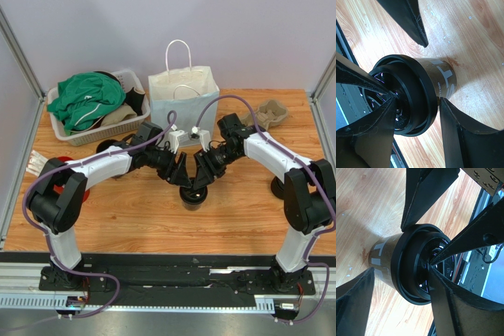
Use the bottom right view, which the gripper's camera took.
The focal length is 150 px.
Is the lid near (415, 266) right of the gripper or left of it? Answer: right
